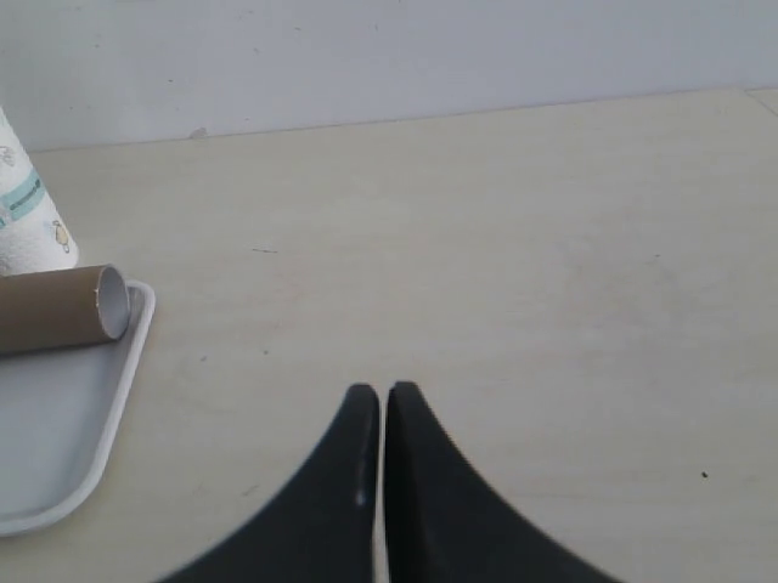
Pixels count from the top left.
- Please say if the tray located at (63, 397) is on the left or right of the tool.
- Left.
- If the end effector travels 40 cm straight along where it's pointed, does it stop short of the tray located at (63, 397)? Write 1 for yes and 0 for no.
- 0
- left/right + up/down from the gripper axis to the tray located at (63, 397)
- Left by 19.0 cm / down by 12.8 cm.
